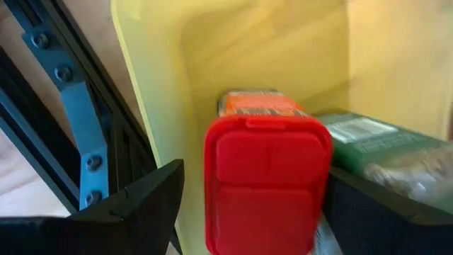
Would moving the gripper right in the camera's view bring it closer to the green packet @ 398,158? yes
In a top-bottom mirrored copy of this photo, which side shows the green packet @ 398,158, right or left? right
